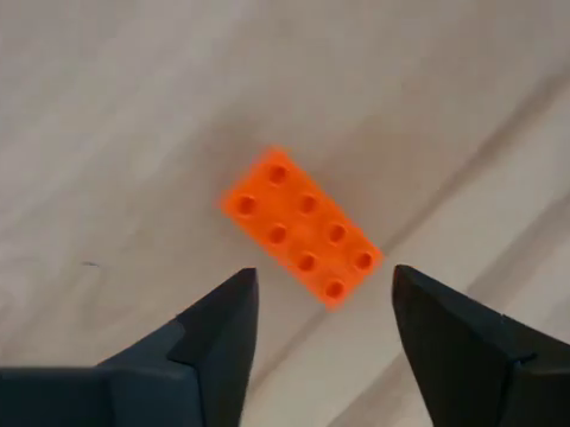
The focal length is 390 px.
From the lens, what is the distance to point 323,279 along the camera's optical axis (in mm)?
152

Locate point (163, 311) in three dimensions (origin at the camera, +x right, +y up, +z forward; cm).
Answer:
(-5.3, -4.2, 16.6)

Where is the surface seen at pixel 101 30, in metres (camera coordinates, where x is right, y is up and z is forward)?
(-0.068, 0.068, 0.143)

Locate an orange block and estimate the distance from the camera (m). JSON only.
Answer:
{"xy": [302, 225], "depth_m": 0.148}

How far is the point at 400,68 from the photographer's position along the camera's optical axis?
16.3 centimetres

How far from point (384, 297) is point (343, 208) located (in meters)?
0.05

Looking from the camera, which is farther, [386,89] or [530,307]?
[530,307]

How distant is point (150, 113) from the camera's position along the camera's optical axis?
0.15m

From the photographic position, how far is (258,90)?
15.6 cm

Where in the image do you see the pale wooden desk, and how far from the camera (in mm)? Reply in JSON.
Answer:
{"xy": [50, 142], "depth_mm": 148}

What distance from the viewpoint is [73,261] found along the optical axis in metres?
0.16

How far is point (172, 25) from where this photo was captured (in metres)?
0.15

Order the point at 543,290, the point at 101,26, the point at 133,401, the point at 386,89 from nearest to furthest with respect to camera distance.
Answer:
the point at 133,401 → the point at 101,26 → the point at 386,89 → the point at 543,290

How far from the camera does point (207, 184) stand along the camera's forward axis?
0.16 m

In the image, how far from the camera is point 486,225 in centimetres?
18.2

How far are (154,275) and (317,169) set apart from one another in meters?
0.08

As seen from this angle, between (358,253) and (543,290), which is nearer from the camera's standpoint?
(358,253)

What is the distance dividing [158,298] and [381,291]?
0.331 feet

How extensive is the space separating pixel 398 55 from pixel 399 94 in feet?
0.05
